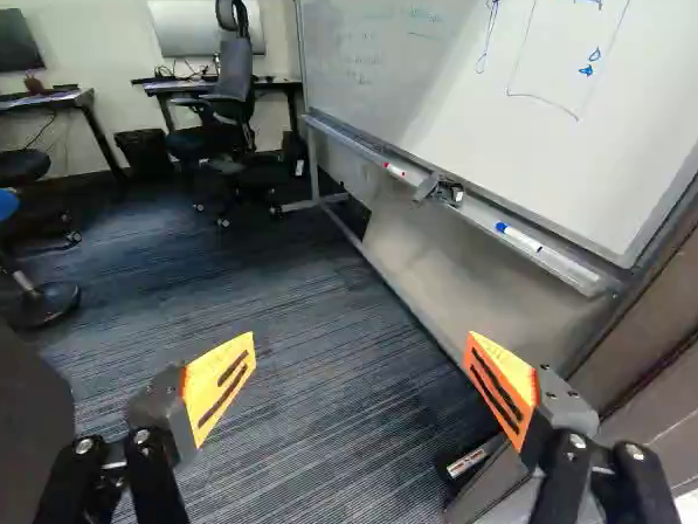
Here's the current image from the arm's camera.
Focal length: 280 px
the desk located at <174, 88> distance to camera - 83.7 in
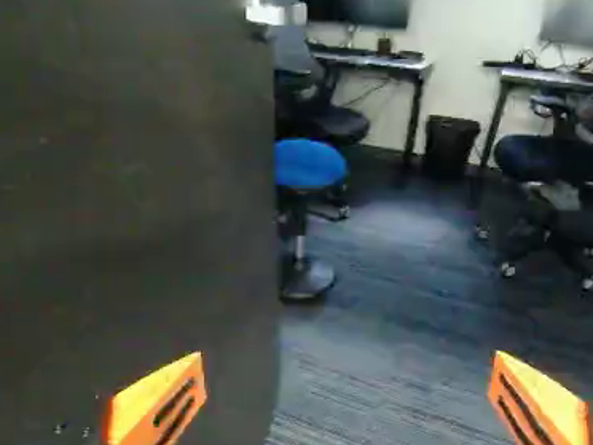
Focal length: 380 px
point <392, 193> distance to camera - 99.2 in
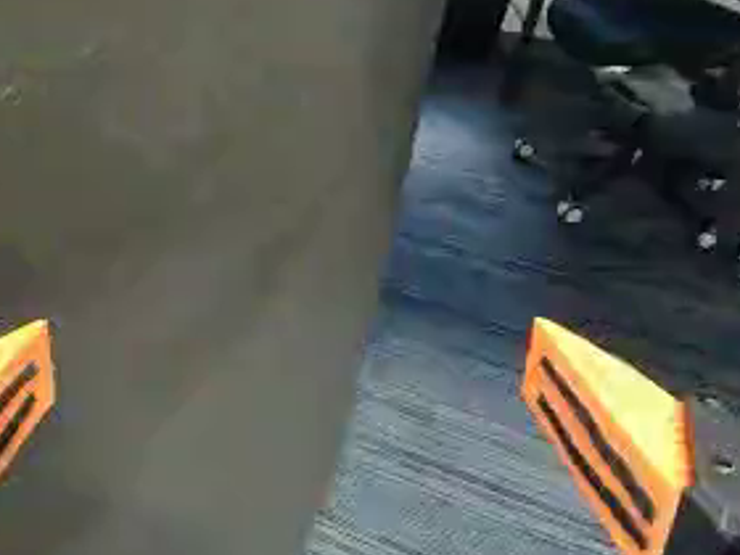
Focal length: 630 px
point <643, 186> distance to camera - 82.2 in
